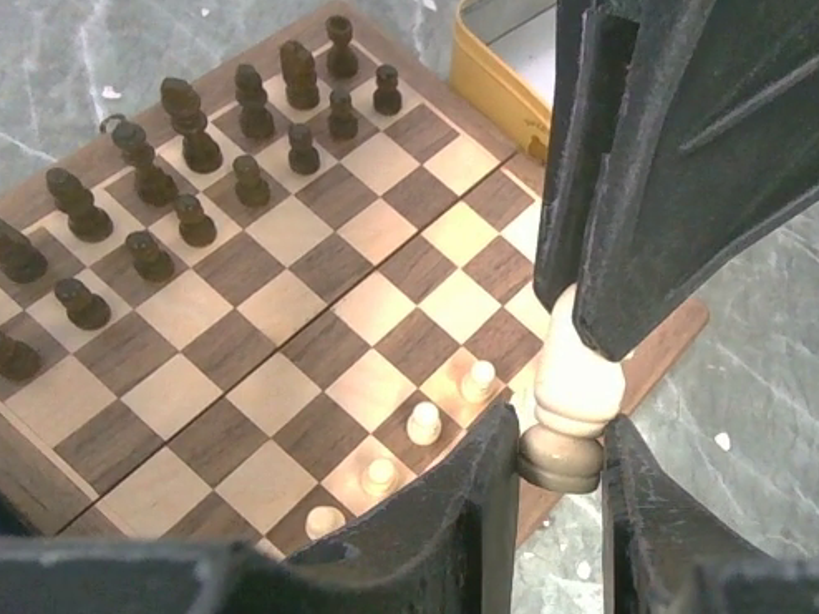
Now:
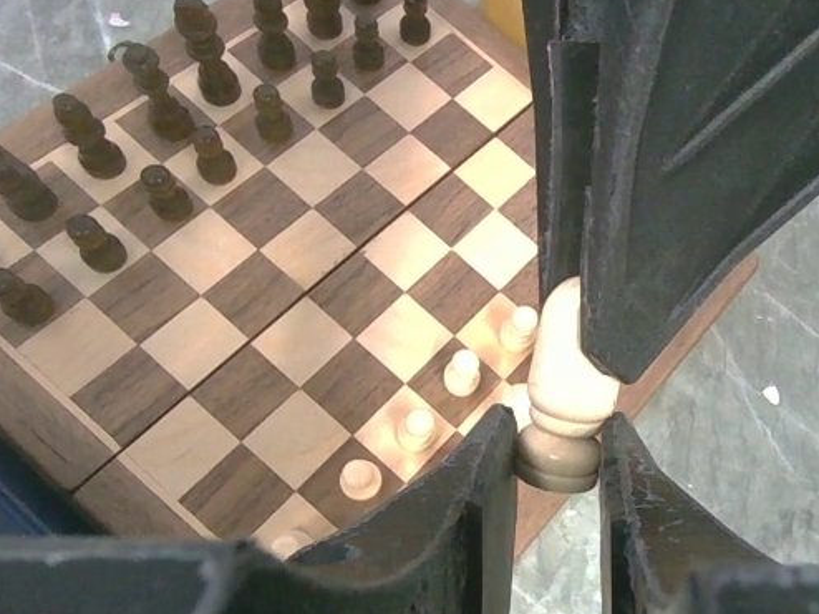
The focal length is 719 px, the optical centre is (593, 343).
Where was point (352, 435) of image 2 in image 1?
[319, 483]
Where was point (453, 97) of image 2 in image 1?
[422, 163]
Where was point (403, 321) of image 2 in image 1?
[370, 374]
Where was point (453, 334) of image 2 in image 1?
[417, 386]
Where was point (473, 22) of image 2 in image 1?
[442, 92]
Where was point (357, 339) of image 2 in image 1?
[325, 391]
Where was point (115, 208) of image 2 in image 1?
[101, 269]
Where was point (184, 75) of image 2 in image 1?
[169, 146]
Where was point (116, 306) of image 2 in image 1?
[99, 362]
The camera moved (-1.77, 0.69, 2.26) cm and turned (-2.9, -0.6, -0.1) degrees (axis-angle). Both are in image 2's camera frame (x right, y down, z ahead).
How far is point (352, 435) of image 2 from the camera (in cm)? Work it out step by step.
In image 1: (319, 483)
Lens distortion: small
Corrected for the turn = (319, 483) rotated by (2.9, 0.6, 0.1) degrees = (330, 445)
Parallax in x = 330 − 352 = -22 px
Pixels from centre = 330 − 593 = -263 px
Depth = (focal length × move right − pixels from centre × move ahead) / parallax = (719 × (-1.77) − (-263) × 2.26) / (-22) = (-1272.63 − (-594.38)) / (-22) = -678.25 / (-22) = 30.8 cm
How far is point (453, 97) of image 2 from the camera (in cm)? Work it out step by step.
In image 1: (422, 163)
Lens distortion: small
Corrected for the turn = (422, 163) rotated by (2.9, 0.6, 0.1) degrees = (428, 124)
Parallax in y = 124 − 97 = 27 px
Pixels from centre = 124 − 343 = -219 px
Depth = (focal length × move down − pixels from centre × move ahead) / parallax = (719 × 0.69 − (-219) × 2.26) / 27 = (496.11 − (-494.94)) / 27 = 991.05 / 27 = 36.7 cm
